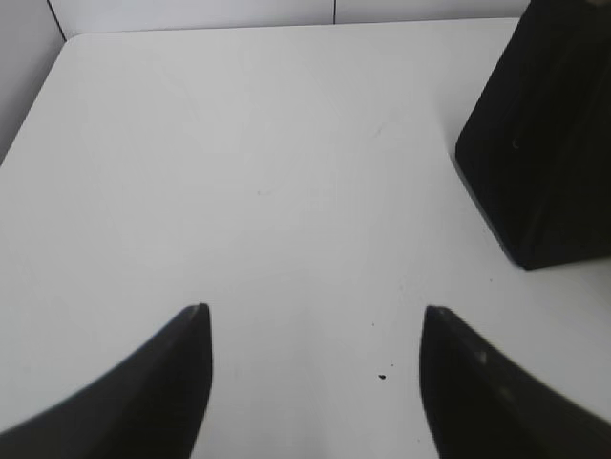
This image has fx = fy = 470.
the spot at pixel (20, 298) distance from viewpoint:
39 centimetres
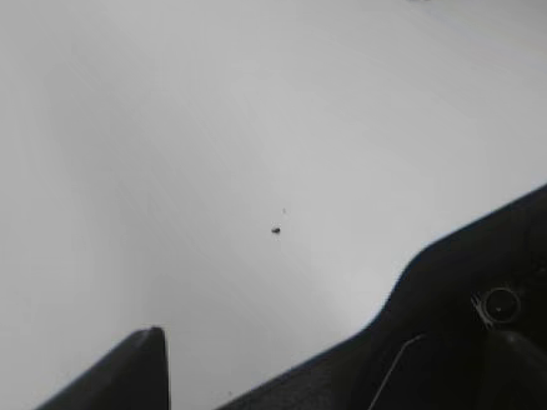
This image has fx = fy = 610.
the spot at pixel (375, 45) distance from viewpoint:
37 centimetres
